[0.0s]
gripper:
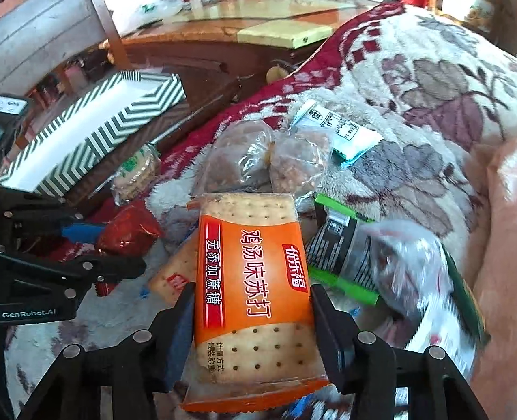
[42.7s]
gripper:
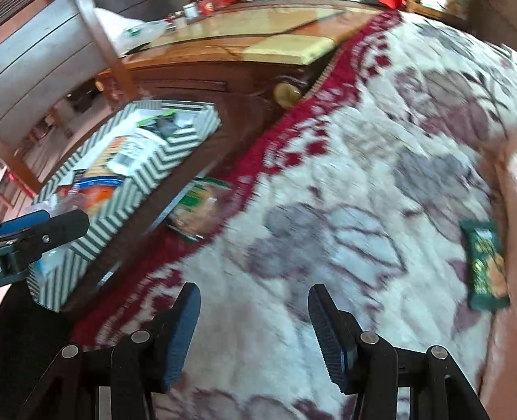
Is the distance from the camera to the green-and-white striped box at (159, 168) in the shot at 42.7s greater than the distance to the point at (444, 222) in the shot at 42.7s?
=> yes
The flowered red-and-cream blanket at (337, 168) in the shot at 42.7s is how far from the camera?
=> 25.8 centimetres
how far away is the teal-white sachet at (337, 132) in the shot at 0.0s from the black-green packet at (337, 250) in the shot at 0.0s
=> 11.2 centimetres
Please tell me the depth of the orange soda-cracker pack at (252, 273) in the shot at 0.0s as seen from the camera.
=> 11.3 centimetres
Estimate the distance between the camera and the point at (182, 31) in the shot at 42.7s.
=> 96.3 centimetres
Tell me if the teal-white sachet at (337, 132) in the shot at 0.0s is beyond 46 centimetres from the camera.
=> no
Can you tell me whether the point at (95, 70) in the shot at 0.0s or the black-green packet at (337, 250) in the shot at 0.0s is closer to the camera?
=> the black-green packet at (337, 250) in the shot at 0.0s
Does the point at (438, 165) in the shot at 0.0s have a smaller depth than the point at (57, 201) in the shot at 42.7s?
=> yes
